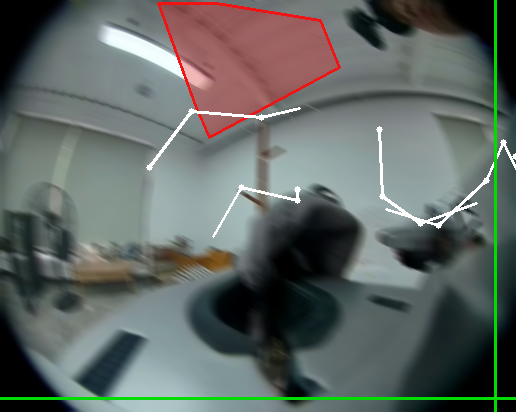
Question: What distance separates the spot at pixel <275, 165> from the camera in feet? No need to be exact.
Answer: 5 ft.

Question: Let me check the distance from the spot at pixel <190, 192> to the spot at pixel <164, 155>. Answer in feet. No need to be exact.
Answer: 3 ft.

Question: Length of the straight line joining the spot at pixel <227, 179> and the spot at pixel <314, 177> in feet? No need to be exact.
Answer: 5 ft.

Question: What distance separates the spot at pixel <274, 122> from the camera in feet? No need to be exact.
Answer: 6 ft.

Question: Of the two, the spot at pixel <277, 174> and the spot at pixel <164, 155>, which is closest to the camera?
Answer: The spot at pixel <277, 174>.

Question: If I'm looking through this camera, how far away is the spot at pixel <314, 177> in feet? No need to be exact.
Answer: 4 ft.

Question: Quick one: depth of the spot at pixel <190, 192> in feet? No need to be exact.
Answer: 8 ft.

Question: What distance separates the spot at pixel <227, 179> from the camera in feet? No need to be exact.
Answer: 7 ft.

